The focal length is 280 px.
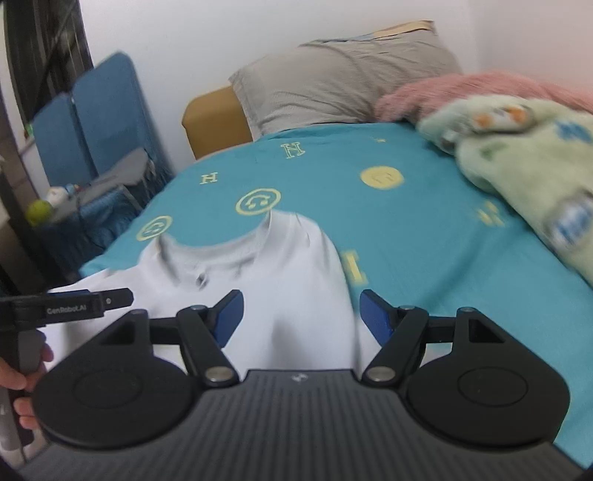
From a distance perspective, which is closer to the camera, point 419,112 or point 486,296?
point 486,296

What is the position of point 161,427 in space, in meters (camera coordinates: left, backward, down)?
(0.028, -0.039, 0.039)

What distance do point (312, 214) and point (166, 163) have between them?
0.945 meters

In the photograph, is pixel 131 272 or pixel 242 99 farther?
pixel 242 99

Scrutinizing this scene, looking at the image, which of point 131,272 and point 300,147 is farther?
point 300,147

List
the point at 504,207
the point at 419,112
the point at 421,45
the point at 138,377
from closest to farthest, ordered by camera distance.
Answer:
the point at 138,377, the point at 504,207, the point at 419,112, the point at 421,45

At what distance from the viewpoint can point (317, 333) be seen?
0.610 feet

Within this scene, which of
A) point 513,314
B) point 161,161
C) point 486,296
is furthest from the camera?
point 161,161

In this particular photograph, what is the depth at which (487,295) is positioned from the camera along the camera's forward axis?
211 mm

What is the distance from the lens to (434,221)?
1.008 ft

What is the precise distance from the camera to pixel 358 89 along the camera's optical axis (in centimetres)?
64.8

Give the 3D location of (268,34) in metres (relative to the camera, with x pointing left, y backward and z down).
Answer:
(0.112, -0.756, -0.663)

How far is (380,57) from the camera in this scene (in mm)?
626

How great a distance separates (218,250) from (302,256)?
12.9 centimetres

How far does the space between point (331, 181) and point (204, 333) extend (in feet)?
1.282

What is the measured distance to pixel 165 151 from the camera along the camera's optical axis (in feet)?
3.392

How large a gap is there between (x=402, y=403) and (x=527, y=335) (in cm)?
21.2

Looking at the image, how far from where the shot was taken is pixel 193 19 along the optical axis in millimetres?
718

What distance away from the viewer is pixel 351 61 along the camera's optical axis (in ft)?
2.084

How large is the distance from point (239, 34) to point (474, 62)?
86.3 cm

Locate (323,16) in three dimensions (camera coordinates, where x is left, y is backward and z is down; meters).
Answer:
(-0.073, -0.708, -0.712)

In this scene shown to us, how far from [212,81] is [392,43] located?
0.626 metres

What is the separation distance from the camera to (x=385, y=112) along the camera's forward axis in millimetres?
626
